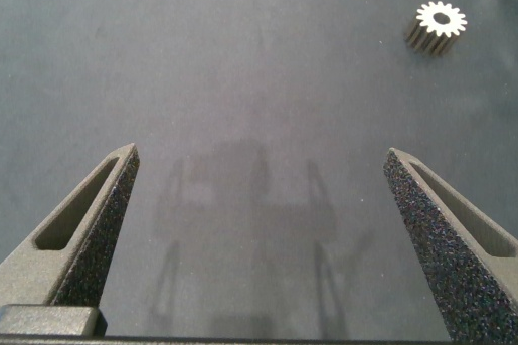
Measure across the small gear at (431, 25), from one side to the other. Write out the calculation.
True size ≈ 3.9 cm
Opposite edges: (419, 15), (453, 43)
Size in pixels = √((453 - 419)² + (43 - 15)²) = 44 px
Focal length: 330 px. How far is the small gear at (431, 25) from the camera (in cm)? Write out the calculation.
Distance = focal length · true size / size in pixels = 330 · 3.9 / 44 = 29.2 cm
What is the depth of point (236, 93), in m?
0.286
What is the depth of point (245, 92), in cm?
28.7
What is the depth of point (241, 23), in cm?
32.0
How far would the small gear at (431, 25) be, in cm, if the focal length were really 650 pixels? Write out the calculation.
Distance = focal length · true size / size in pixels = 650 · 3.9 / 44 = 57.6 cm
